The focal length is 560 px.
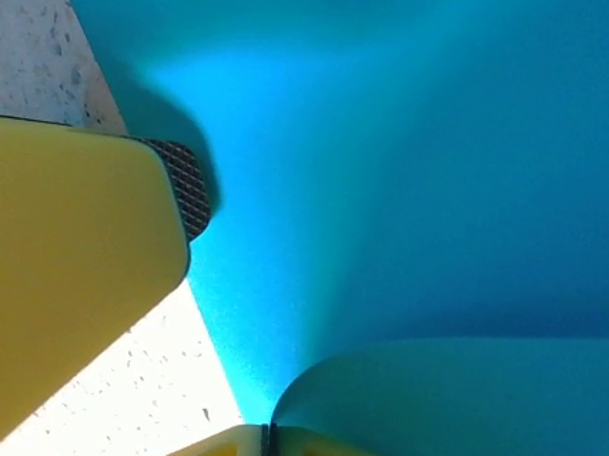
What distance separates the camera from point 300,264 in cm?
9.0

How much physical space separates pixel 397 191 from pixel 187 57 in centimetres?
4.1

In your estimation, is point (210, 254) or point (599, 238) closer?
point (599, 238)

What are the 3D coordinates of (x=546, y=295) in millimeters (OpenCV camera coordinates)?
(28, 8, 68)

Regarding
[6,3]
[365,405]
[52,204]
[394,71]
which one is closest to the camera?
[52,204]

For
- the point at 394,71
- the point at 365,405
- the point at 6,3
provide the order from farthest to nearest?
the point at 6,3
the point at 365,405
the point at 394,71

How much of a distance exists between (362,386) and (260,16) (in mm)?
58

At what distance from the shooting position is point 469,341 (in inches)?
2.97

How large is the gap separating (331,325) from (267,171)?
0.027 metres

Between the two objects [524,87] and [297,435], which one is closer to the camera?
[524,87]

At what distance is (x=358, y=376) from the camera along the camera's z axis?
90mm

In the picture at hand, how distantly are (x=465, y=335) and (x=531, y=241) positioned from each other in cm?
1.7

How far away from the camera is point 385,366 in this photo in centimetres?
8.6

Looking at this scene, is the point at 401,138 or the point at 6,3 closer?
the point at 401,138

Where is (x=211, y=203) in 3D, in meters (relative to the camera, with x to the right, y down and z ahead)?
(-0.016, -0.004, 0.098)

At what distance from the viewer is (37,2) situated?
11.0cm

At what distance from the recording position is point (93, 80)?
107 mm

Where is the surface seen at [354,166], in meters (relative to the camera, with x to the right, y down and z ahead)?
(0.007, -0.008, 0.078)

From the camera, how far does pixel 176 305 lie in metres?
0.116

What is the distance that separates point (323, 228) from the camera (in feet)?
0.278

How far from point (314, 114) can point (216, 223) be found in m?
0.031

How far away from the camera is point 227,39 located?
8.4 centimetres
